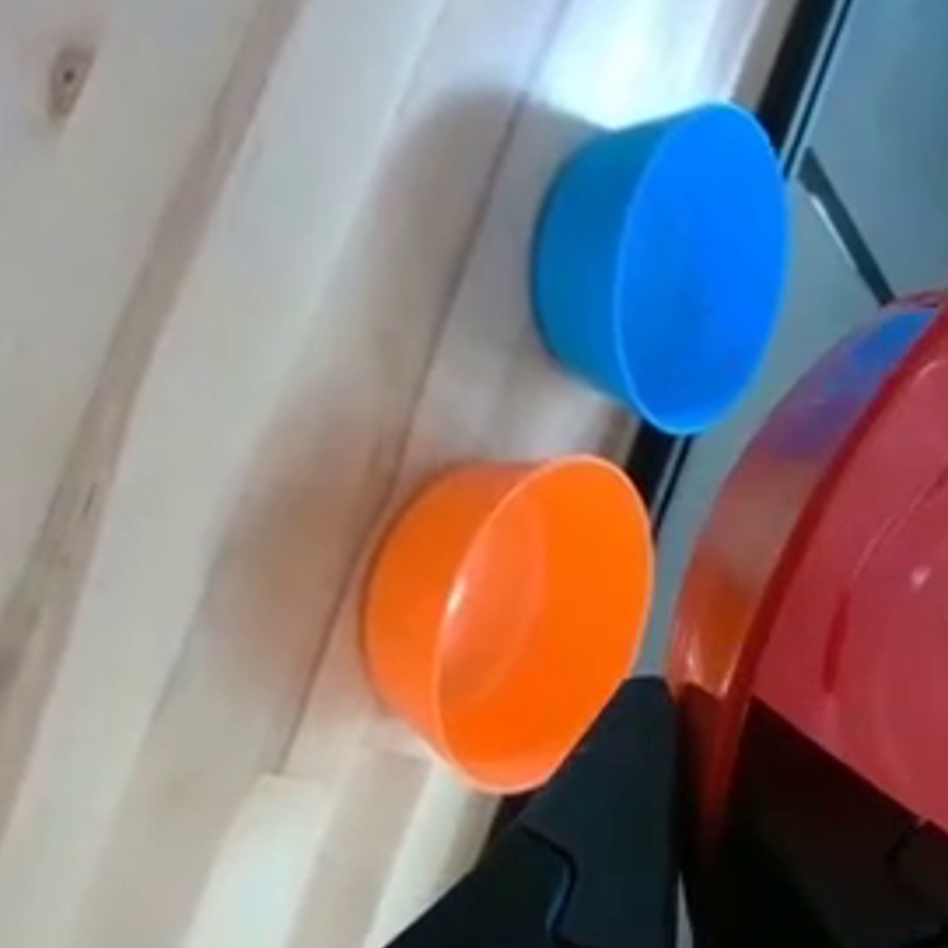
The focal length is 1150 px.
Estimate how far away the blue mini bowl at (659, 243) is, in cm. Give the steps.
Physical size ≈ 10.8 cm
Edges: (659, 120), (659, 425)
Apparent size = 425 - 120 = 305 px
Distance from the camera = focal length · physical size / apparent size = 1150 · 10.8 / 305 = 40.7 cm
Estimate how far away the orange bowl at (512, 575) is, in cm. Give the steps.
Physical size ≈ 11.2 cm
Edges: (414, 727), (611, 464)
Apparent size = √((611 - 414)² + (727 - 464)²) = 329 px
Distance from the camera = focal length · physical size / apparent size = 1150 · 11.2 / 329 = 39.1 cm
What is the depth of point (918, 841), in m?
0.075
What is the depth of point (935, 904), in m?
0.066
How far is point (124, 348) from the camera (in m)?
0.288
